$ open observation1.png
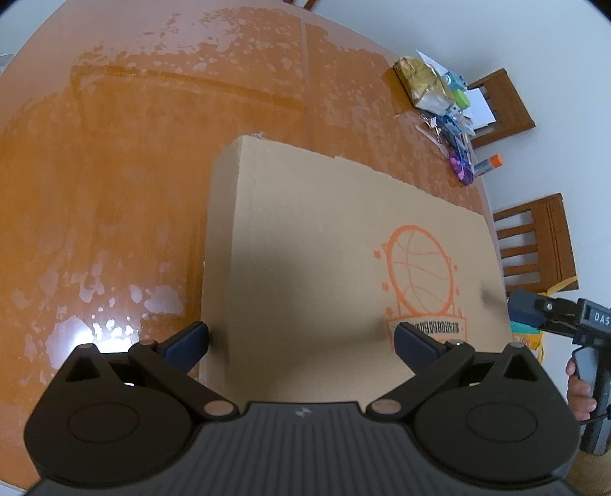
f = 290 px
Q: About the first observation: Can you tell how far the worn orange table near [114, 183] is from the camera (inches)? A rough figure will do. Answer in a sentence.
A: I'd estimate 8 inches.
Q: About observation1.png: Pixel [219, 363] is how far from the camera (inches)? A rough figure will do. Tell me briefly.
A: Roughly 5 inches from the viewpoint.
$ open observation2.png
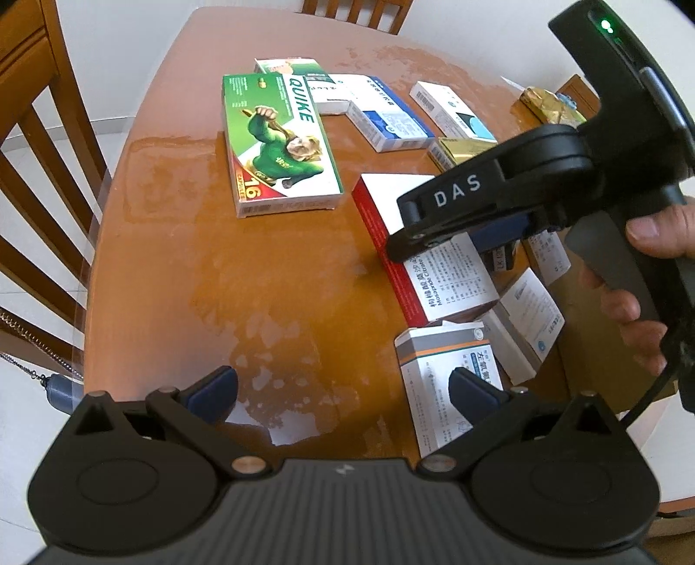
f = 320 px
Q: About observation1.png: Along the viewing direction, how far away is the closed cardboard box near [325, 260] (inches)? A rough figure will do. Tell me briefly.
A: Maybe 6 inches.
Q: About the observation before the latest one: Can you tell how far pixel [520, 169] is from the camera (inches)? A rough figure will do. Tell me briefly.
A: About 36 inches from the camera.
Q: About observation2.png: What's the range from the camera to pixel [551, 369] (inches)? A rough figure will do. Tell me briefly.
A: Somewhere near 9 inches.
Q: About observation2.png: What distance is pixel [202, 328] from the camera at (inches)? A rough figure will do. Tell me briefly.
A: About 7 inches from the camera.
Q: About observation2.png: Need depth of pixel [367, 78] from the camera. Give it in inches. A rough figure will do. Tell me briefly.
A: 12 inches.
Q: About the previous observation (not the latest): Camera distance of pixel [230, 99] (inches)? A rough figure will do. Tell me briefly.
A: 11 inches or so.
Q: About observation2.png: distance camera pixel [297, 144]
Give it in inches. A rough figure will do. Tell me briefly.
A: About 8 inches.
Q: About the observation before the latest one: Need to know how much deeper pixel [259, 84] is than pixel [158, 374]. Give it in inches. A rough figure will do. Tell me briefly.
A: Looks like 9 inches.
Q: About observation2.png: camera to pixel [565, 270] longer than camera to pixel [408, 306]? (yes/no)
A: yes
